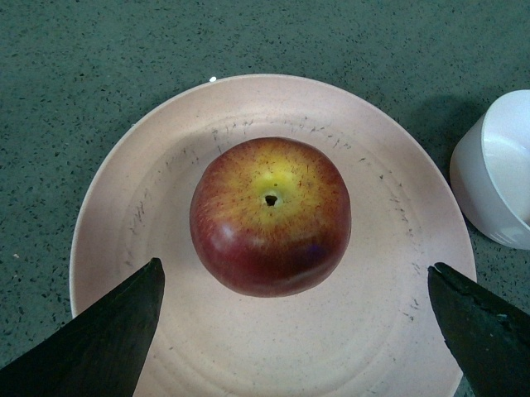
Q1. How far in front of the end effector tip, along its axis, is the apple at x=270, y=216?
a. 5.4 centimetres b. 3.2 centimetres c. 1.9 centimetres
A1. b

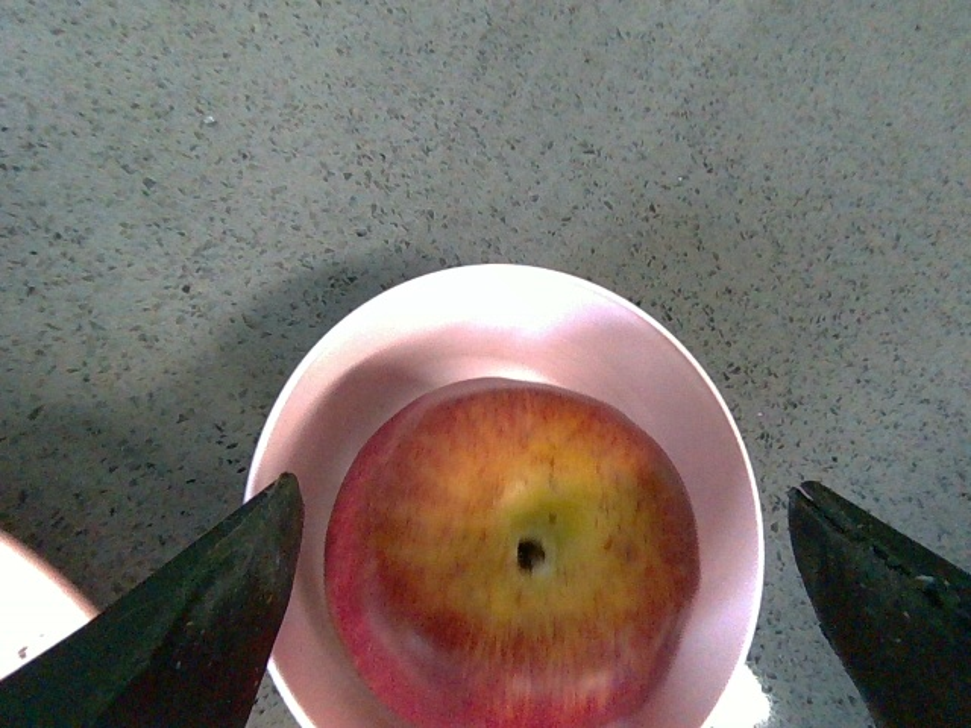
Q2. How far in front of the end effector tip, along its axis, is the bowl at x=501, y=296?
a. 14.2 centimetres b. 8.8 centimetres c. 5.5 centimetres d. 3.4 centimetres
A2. c

